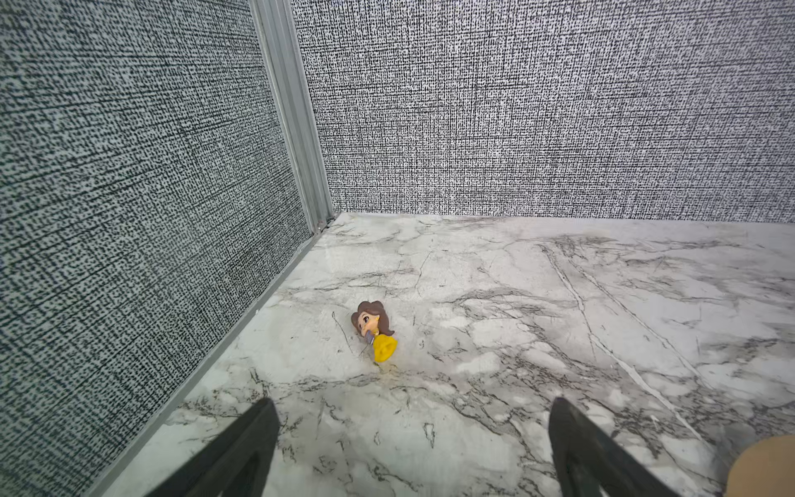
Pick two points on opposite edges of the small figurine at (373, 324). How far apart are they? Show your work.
True span ~ 5.2 cm
Endpoints: (360, 303), (392, 353)
Span in the image = sqrt((392 - 360)**2 + (353 - 303)**2) = 59 px
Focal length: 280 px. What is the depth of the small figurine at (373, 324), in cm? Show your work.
Distance from the camera = focal length * true span / span in the image = 280 * 5.2 / 59 = 24.7 cm
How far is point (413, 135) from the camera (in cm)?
47.3
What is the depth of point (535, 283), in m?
0.324
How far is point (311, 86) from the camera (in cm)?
45.8
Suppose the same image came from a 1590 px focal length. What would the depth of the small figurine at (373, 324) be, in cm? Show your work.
Distance from the camera = focal length * true span / span in the image = 1590 * 5.2 / 59 = 140.1 cm
